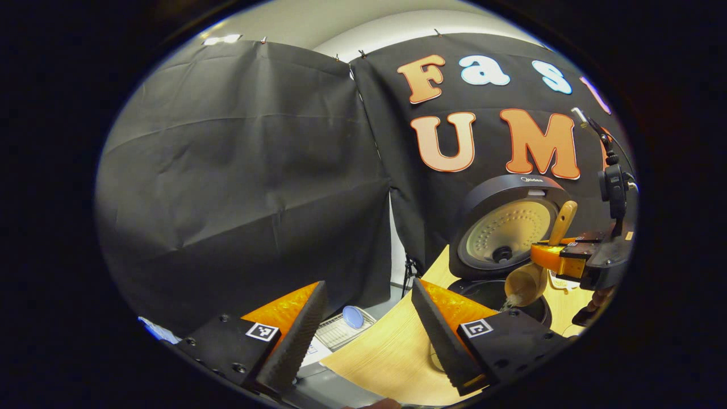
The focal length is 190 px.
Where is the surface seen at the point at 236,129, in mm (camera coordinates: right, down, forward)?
(-436, -294, 452)

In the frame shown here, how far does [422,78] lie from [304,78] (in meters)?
0.600

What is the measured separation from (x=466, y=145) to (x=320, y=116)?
678 mm

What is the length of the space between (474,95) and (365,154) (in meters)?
0.678

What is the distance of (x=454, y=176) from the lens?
762mm

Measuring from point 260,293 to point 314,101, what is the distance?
0.951 m

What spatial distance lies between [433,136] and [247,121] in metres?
0.805

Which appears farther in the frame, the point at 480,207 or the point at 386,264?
the point at 386,264

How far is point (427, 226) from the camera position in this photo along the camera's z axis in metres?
1.054

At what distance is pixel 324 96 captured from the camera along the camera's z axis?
756 millimetres

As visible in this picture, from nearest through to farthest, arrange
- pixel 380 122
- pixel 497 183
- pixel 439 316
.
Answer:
pixel 439 316, pixel 497 183, pixel 380 122

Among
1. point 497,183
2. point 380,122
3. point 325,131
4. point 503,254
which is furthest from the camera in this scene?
point 380,122

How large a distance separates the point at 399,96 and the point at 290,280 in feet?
3.756

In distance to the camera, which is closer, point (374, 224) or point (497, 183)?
point (497, 183)

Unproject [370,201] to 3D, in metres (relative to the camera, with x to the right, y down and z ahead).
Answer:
(0.028, -0.024, 0.950)

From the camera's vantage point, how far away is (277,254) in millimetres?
563

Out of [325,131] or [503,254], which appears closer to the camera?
[503,254]

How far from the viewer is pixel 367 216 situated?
3.118 ft

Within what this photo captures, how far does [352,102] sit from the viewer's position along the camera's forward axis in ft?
3.036

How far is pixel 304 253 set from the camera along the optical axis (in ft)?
2.140

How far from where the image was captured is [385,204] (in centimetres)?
107.7

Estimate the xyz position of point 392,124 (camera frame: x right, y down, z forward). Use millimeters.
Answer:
(160, -540, 948)

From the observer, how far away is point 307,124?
67.8 cm
